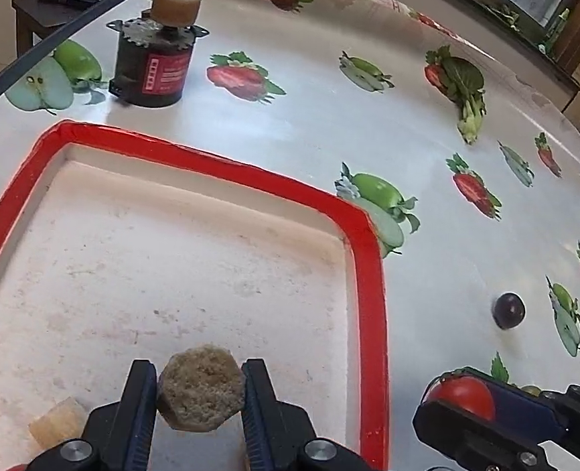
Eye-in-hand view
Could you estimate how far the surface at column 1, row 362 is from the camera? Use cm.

14.6 cm

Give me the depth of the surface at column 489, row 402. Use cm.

14.7 cm

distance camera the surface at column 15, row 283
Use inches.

6.7 in

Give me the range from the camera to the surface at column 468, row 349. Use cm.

27.7 cm

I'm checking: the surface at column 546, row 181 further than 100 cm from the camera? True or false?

False

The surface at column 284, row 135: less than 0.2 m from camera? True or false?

False

